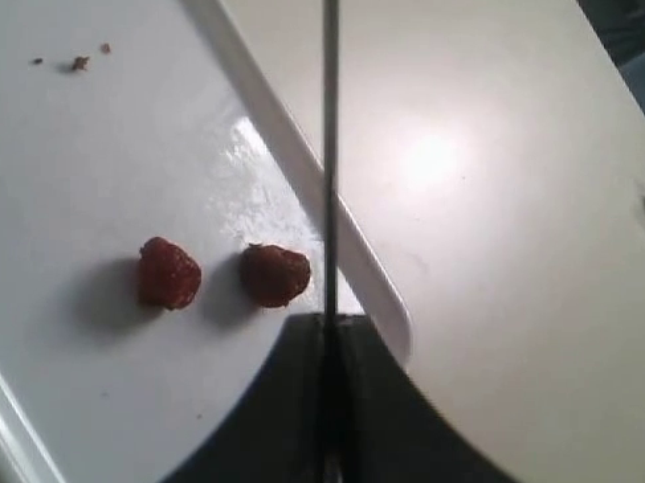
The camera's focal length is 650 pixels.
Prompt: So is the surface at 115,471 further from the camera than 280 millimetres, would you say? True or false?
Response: False

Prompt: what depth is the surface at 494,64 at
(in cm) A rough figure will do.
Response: Looks like 54 centimetres.

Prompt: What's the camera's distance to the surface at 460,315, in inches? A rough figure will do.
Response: Roughly 15 inches.

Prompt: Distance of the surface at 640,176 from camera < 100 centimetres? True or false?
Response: True

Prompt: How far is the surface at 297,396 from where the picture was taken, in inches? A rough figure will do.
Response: Maybe 3 inches.

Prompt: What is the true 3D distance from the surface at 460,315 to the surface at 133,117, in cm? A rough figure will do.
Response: Just about 22 centimetres.

